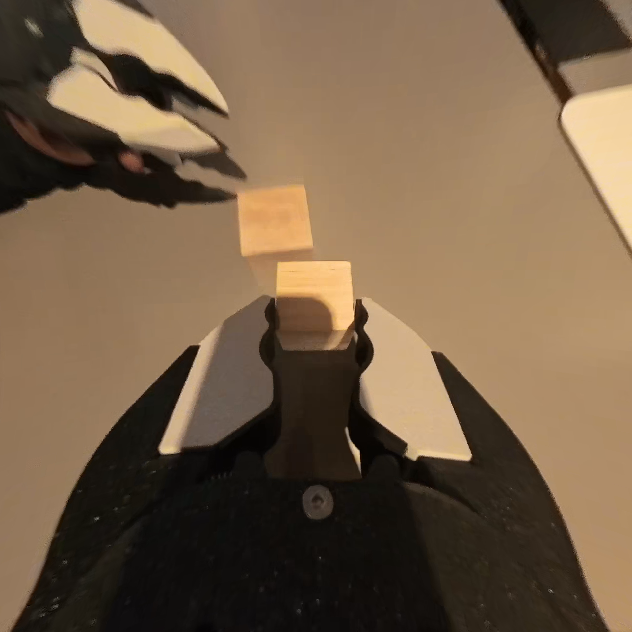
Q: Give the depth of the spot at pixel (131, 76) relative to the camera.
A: About 6.8 in
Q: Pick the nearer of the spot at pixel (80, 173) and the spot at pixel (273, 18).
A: The spot at pixel (80, 173)
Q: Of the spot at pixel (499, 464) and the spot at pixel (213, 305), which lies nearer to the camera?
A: The spot at pixel (499, 464)
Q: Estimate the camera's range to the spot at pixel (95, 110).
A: About 6.2 in
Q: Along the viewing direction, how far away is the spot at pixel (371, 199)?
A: About 9.9 in
